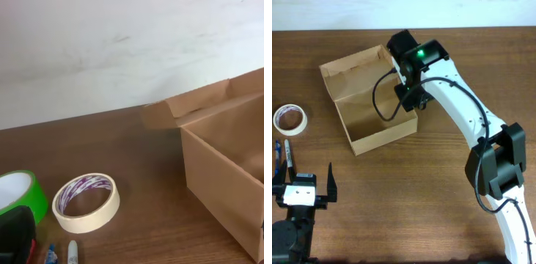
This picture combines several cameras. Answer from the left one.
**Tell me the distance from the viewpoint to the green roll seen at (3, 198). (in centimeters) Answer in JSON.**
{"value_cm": 35.4}

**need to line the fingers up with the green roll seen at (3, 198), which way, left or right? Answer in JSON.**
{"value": "left"}

